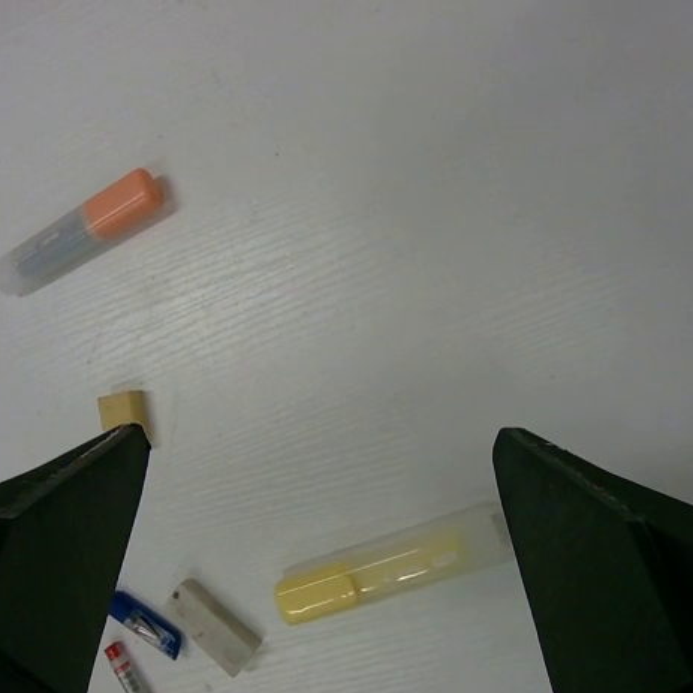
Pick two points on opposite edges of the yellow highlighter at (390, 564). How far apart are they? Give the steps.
Physical size: about 2.7 cm
Edges: (382, 537), (400, 593)
Size in pixels = sqrt((400 - 382)^2 + (593 - 537)^2) = 59 px
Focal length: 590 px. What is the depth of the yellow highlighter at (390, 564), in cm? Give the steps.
Depth = focal length * physical size / size in pixels = 590 * 2.7 / 59 = 27.0 cm
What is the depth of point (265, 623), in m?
0.312
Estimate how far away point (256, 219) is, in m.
0.316
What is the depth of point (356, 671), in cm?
29.9
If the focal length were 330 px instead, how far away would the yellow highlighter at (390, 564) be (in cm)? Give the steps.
Depth = focal length * physical size / size in pixels = 330 * 2.7 / 59 = 15.1 cm
